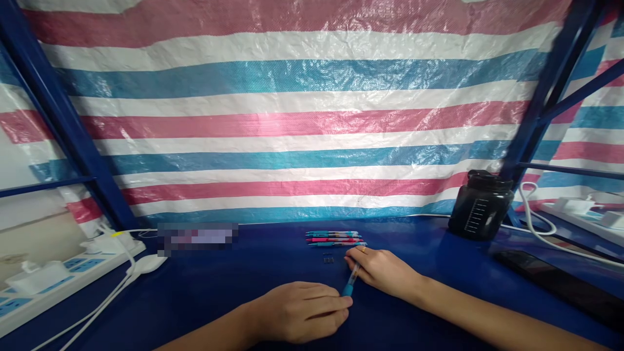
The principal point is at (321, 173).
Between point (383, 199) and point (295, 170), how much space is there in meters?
0.31

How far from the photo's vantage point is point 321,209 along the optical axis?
21.93 inches

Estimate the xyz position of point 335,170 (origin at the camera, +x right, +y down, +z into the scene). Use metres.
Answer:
(0.047, -0.015, 0.507)

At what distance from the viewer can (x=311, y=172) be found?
1.653ft

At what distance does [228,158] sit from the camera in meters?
0.49

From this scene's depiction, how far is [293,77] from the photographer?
35.5cm

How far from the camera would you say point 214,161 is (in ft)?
1.65

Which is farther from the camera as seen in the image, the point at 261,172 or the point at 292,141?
the point at 261,172

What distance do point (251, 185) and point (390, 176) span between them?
1.490ft

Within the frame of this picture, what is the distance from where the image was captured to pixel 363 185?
0.52 meters

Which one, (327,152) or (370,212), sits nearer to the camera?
(327,152)

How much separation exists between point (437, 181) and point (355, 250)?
0.40 meters

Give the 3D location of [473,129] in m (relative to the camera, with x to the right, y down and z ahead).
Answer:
(0.408, -0.156, 0.418)

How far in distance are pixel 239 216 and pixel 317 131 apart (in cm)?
48.2

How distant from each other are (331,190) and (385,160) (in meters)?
0.22

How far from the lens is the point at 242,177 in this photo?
0.51 m

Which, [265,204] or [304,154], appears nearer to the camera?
[304,154]

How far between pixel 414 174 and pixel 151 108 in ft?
2.58

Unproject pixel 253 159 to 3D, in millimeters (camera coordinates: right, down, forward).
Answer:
(-207, -58, 479)

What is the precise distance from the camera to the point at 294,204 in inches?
22.00

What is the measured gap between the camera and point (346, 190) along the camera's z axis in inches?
20.86
